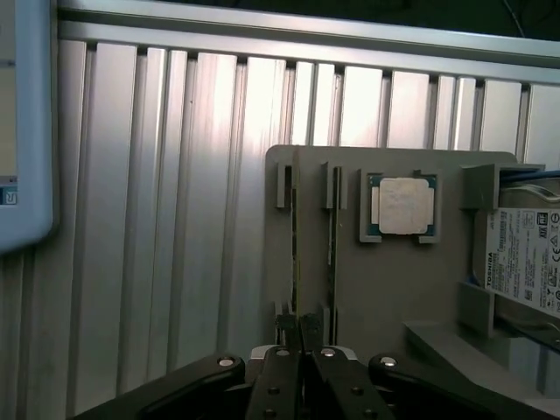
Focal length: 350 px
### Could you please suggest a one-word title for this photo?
Robotics

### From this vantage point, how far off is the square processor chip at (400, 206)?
Roughly 26.4 centimeters.

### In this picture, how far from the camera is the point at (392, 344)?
27.9 centimeters, roughly.

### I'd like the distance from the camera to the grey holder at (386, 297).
27.8 centimeters.

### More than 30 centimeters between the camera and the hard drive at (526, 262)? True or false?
False.

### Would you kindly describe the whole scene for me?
A gripper reaches in from the bottom edge over a grey fixture resting on a ribbed metal surface. The fixture holds a square processor chip, two thin upright boards in slots, and a labelled drive on the right. Part of a pale blue-grey device with a screen is visible at the left edge.

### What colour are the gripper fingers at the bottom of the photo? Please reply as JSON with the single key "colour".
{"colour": "black"}

